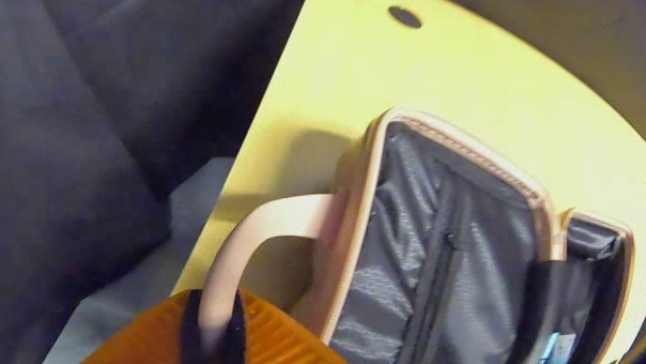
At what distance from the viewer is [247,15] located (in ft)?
1.789

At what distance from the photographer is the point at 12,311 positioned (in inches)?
17.13

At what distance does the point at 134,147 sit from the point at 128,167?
4.5cm

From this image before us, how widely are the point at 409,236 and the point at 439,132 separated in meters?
0.087

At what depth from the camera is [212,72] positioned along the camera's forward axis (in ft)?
1.936

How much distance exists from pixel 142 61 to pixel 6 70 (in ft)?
0.743

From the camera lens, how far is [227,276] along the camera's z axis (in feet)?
0.441

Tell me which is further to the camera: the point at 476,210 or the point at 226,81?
the point at 226,81

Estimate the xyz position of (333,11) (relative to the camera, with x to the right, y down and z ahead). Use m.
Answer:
(0.027, -0.260, 0.424)

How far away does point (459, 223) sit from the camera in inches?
10.61

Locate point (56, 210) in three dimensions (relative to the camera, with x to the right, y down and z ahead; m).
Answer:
(-0.404, 0.065, 0.420)

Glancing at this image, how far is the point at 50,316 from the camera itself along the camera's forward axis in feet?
1.892

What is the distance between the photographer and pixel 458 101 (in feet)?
1.391

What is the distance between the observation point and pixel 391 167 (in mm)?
240

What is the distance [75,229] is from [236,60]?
1.560ft

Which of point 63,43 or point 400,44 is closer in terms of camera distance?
point 63,43

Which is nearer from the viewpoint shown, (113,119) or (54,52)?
(54,52)

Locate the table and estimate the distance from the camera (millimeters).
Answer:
(474,79), 454 millimeters
